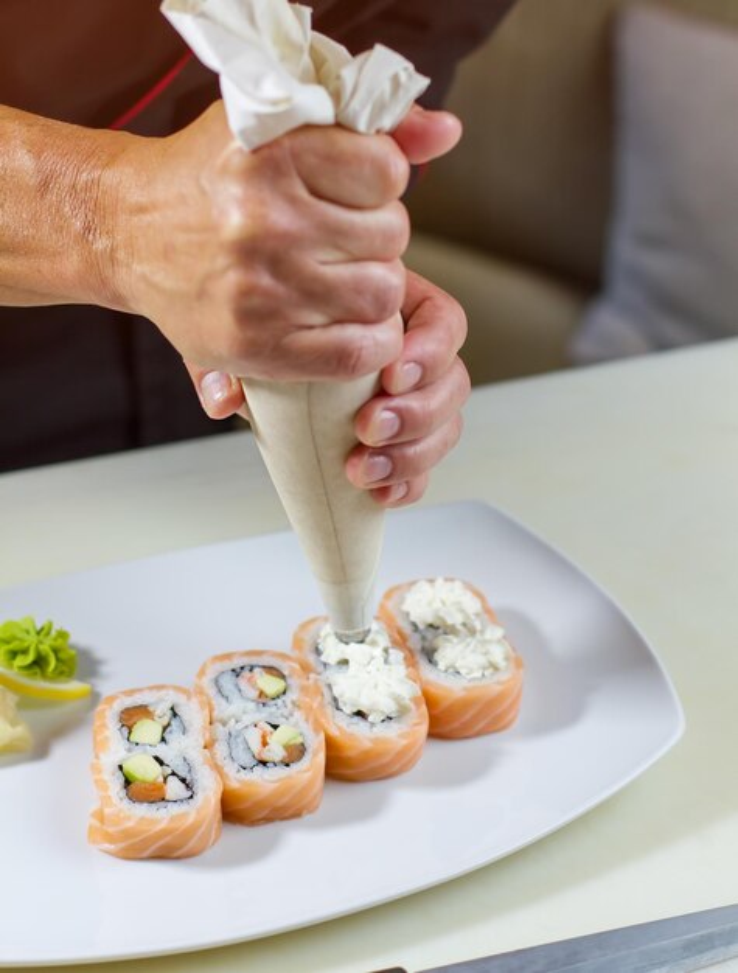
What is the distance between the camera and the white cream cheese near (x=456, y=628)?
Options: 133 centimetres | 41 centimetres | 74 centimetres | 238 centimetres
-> 74 centimetres
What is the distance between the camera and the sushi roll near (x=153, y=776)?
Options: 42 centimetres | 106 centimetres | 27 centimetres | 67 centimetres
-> 67 centimetres
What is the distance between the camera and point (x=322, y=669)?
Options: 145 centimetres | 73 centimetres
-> 73 centimetres
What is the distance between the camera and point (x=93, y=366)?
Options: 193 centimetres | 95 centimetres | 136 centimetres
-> 95 centimetres
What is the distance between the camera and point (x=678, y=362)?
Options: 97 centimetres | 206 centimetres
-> 97 centimetres
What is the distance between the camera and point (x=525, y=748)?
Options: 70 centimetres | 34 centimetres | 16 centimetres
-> 70 centimetres
